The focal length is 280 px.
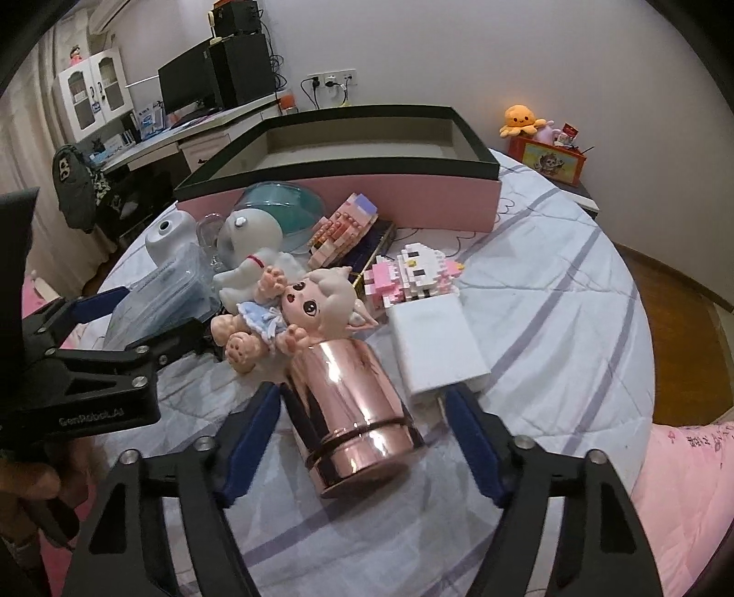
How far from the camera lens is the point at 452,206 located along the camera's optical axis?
0.644ft

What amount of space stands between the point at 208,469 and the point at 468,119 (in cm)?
145.0

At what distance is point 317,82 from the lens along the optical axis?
1040 millimetres

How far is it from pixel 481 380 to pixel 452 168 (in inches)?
5.73

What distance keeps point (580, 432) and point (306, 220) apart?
220 millimetres

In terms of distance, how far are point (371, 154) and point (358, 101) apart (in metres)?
1.145

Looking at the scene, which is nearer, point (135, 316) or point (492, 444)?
point (492, 444)

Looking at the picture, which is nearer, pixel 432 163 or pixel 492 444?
pixel 492 444

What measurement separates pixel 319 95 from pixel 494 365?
4.945 feet

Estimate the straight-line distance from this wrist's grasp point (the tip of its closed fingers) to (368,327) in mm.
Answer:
32

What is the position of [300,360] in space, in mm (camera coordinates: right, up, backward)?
(-24, -18, -108)

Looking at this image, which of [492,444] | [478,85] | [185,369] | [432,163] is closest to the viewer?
[492,444]

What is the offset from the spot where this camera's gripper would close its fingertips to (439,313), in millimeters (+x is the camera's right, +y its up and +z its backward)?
(38, 37, -9)

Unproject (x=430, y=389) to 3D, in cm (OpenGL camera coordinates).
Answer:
(2.9, -3.2, -11.6)

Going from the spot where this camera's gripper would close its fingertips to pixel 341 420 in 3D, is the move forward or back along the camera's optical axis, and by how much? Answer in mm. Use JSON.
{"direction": "back", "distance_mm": 39}

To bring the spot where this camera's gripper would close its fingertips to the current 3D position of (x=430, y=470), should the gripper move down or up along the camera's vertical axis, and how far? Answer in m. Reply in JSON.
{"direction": "down", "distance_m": 0.031}

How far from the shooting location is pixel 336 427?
3.53 inches

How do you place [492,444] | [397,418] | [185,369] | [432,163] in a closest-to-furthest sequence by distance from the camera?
[492,444] < [397,418] < [185,369] < [432,163]

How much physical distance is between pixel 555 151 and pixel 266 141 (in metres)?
1.115

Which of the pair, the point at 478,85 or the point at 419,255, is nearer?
the point at 419,255

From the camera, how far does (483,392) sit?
126mm

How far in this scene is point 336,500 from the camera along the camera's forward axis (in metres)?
0.102

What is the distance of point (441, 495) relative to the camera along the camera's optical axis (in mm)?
99

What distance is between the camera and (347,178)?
0.624 feet

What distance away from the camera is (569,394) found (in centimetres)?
11.6

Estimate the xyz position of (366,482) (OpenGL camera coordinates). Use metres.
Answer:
(0.002, -0.071, -0.106)

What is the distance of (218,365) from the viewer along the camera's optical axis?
150 millimetres
